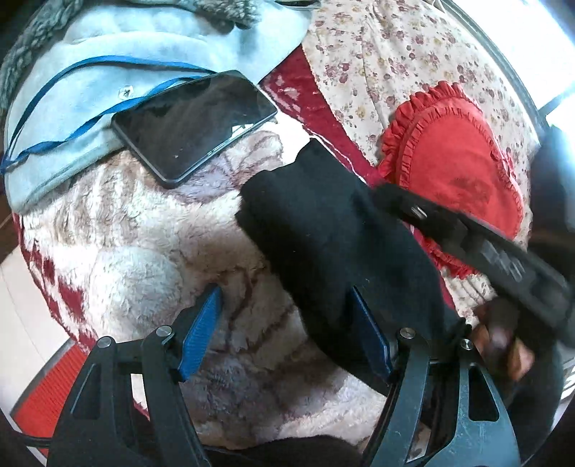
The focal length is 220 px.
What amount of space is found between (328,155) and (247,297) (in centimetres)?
12.8

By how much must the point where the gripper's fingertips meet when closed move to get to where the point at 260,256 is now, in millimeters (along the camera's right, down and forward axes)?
(-15, -21, 6)

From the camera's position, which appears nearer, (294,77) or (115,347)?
(115,347)

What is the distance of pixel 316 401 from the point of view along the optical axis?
11.7 cm

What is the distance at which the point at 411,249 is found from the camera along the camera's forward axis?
6.67 inches

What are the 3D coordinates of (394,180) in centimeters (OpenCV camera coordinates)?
(22.4, -11.3, 40.6)

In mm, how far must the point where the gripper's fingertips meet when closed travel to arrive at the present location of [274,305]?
10

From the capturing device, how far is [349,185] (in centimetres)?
16.6

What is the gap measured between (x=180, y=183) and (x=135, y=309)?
0.08m

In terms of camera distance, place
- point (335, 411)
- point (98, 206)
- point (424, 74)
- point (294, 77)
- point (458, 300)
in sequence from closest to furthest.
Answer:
1. point (98, 206)
2. point (335, 411)
3. point (294, 77)
4. point (424, 74)
5. point (458, 300)

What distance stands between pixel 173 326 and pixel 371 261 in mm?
130

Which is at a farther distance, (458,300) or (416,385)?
(458,300)

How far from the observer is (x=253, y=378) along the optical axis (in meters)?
0.11

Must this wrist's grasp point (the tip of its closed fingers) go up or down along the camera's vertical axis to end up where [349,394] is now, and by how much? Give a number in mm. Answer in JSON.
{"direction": "down", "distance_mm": 83}

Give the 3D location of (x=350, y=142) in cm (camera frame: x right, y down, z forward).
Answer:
(10.7, -15.1, 32.6)

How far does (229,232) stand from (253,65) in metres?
0.21

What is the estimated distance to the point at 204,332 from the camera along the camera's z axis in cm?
8.7

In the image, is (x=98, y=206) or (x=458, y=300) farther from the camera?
(x=458, y=300)

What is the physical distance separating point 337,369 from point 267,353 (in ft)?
0.17

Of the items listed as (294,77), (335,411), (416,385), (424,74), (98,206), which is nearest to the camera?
(416,385)

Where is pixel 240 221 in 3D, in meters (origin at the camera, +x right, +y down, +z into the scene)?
(-0.028, -0.009, 0.137)

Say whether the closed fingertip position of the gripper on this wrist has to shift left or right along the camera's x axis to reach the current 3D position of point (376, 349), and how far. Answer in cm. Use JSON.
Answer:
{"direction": "right", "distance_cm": 3.6}

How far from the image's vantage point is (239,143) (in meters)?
0.17

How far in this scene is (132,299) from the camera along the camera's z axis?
0.317 ft

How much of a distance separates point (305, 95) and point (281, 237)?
0.945 ft

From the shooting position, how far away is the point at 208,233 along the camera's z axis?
128 mm

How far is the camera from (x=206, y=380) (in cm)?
10.2
